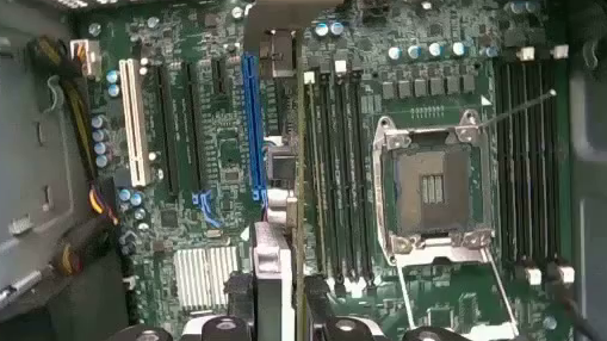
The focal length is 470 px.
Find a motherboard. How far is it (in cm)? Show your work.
Pixel: (438, 190)
Edges: (96, 162), (567, 151)
Apparent size = √((567 - 96)² + (162 - 151)²) = 471 px
True size ≈ 31.8 cm
Depth = focal length × true size / apparent size = 470 × 31.8 / 471 = 31.7 cm
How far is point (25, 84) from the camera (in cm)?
26.8
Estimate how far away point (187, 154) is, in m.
0.329
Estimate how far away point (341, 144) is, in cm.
31.7
